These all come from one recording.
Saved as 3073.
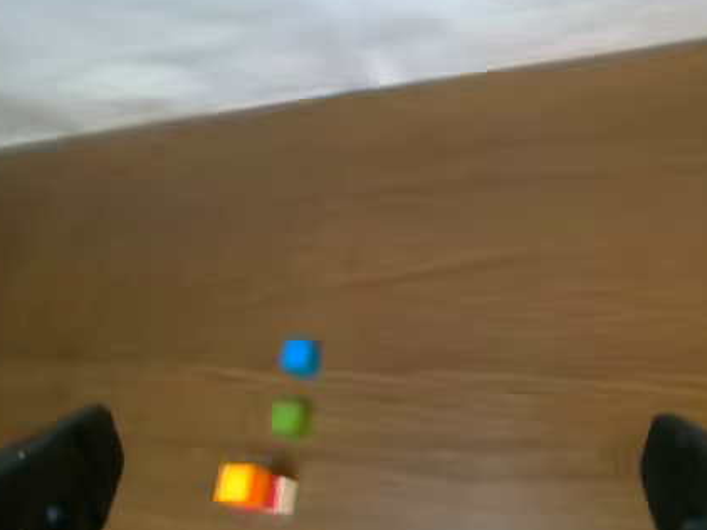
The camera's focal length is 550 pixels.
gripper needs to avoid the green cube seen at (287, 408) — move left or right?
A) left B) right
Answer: B) right
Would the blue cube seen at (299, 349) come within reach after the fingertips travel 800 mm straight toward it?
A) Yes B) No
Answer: A) Yes
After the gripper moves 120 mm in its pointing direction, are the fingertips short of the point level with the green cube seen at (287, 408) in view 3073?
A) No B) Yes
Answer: B) Yes
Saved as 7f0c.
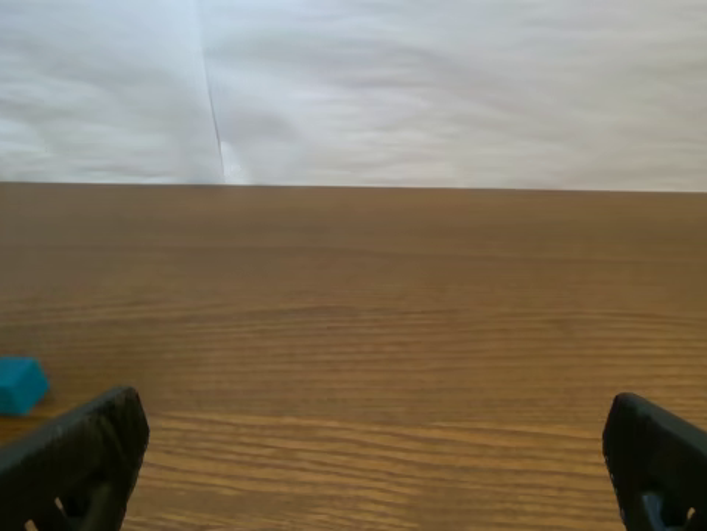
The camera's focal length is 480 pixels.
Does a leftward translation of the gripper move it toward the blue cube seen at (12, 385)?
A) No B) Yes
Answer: B) Yes
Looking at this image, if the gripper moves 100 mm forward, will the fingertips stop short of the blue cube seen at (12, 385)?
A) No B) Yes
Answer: B) Yes
